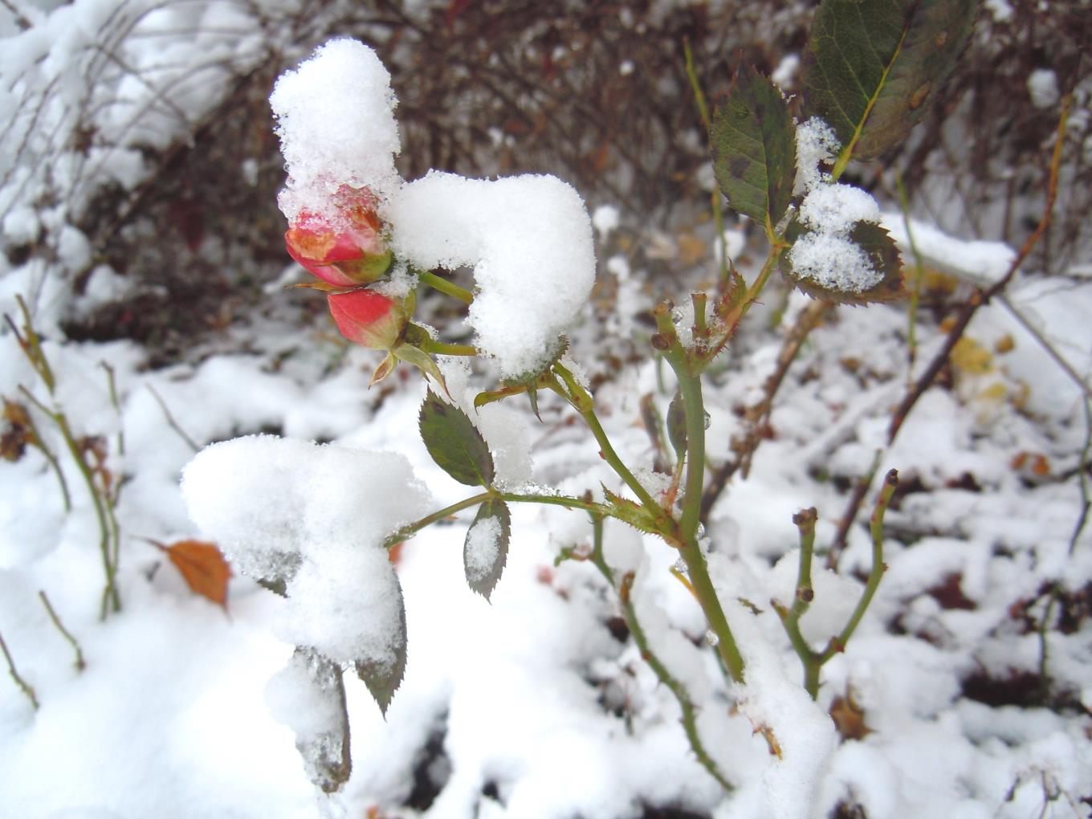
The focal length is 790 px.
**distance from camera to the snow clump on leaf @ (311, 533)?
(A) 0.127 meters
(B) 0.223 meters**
B

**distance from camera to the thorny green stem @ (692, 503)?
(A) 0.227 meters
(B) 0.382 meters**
A

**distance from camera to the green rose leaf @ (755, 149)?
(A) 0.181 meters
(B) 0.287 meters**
A

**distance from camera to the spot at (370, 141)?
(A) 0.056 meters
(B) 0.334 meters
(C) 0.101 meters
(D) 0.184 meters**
D

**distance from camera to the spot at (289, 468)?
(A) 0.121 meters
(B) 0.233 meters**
B

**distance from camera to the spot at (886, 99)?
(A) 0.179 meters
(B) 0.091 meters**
A

